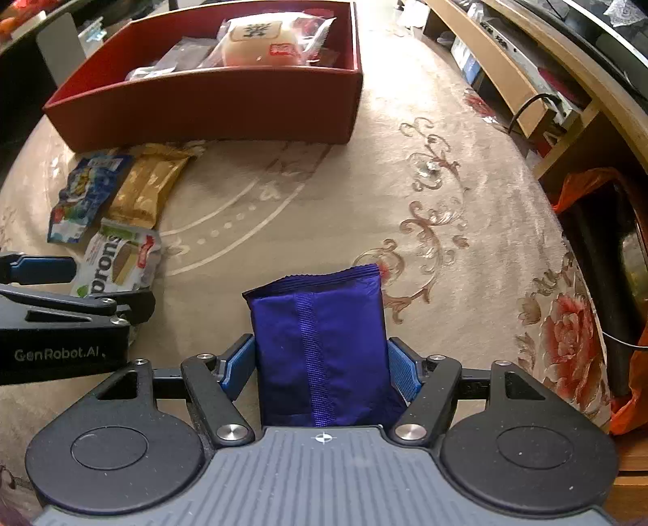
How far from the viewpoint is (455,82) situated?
28.3 cm

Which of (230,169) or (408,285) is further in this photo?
(230,169)

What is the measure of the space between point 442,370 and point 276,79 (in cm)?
18.9

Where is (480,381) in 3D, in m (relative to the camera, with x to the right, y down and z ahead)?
(0.049, 0.034, 0.081)

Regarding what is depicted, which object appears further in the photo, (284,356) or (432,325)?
(432,325)

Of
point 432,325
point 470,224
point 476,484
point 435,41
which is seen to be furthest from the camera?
point 435,41

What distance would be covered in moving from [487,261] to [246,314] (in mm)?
168

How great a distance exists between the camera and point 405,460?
4.8 centimetres

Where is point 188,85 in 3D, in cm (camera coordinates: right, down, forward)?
(-9.4, -13.0, 16.6)

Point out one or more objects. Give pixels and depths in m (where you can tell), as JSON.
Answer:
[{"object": "beige patterned cloth", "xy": [425, 202], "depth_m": 0.210}, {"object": "dark blue pack", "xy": [320, 343], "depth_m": 0.132}, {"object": "orange bag", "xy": [624, 389]}]

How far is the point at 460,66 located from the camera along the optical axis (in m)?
0.593

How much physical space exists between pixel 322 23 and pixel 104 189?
0.222 metres

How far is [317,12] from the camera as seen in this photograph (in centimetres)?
21.4

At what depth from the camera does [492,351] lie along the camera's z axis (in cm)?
17.2

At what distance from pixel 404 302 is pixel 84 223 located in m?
0.239

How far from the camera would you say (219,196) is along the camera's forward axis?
20.2 cm

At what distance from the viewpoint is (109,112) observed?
0.575 ft

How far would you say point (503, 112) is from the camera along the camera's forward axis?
521mm
